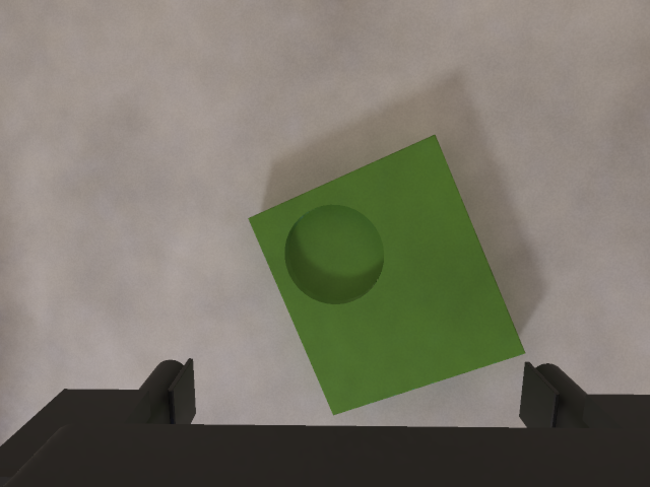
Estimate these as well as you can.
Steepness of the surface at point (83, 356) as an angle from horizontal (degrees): 0
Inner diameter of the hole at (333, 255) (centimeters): 4.0
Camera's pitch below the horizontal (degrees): 77
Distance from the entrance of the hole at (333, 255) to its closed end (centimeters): 0.7
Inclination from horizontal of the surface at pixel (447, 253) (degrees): 0
